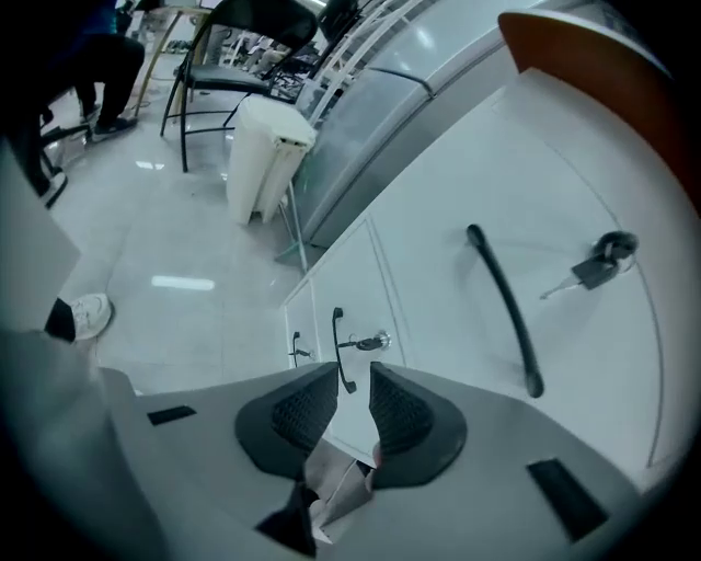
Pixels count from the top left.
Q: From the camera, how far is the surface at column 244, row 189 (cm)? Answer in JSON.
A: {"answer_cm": 44.3}
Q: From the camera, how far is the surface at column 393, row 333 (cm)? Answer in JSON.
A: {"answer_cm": 15.0}
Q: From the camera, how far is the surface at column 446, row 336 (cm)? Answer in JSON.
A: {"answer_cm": 10.9}
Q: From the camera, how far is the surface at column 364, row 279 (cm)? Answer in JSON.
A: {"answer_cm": 19.4}
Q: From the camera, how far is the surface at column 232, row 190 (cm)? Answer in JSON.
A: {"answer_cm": 47.1}
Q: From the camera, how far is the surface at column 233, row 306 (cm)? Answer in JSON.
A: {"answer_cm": 44.5}
